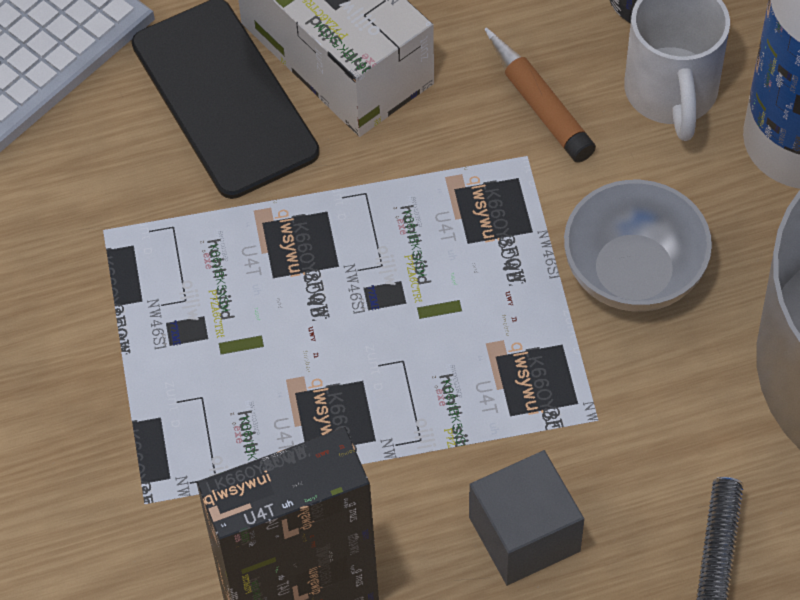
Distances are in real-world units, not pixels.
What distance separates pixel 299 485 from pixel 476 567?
0.20 metres

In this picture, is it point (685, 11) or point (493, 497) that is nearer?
point (493, 497)

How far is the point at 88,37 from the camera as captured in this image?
1589 millimetres

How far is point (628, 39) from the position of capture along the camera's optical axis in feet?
5.25

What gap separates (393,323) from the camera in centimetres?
148.6

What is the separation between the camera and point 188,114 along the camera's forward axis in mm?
1564

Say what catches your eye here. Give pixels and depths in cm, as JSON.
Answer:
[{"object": "phone", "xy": [225, 98], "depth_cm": 157.0}, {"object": "bolt", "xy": [720, 539], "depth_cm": 137.4}]

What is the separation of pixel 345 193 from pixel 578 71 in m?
0.19

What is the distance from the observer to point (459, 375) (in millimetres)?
1465

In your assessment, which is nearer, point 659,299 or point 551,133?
point 659,299

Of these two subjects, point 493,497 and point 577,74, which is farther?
point 577,74

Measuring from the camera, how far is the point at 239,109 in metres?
1.56

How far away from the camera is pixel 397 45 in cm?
151.2

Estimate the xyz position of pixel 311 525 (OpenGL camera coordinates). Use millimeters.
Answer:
(-50, -127, -1253)

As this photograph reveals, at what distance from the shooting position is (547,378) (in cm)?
146.2

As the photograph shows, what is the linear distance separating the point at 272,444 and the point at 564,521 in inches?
8.13

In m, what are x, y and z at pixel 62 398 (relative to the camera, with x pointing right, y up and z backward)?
(-0.221, -0.065, -1.463)

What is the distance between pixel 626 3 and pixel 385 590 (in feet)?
1.54
